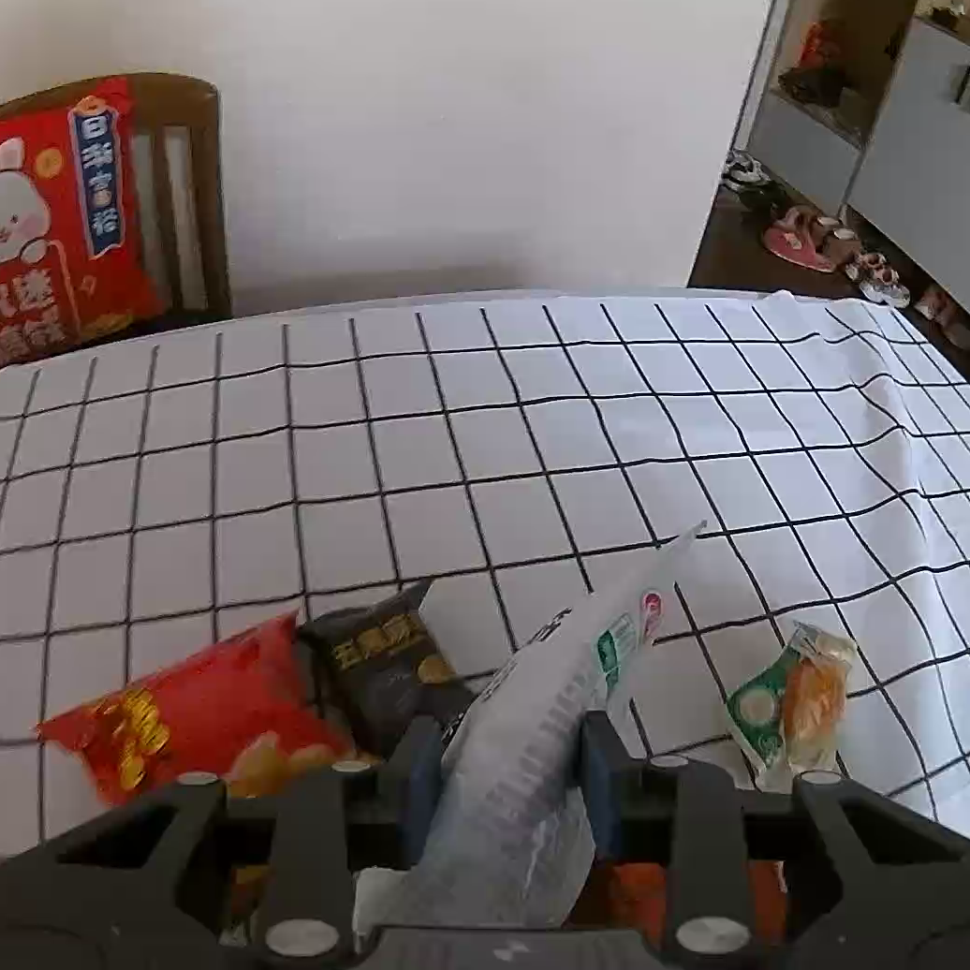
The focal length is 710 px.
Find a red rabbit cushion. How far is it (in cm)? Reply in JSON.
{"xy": [8, 225], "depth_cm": 58.4}
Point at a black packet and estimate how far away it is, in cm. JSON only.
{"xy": [388, 673], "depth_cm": 22.6}
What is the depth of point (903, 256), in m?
1.958
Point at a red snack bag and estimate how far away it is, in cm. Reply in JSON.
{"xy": [227, 711], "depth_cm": 18.1}
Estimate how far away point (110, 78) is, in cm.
59.3
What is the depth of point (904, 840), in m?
0.076
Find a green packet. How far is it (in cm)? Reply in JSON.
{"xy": [784, 715], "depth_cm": 23.2}
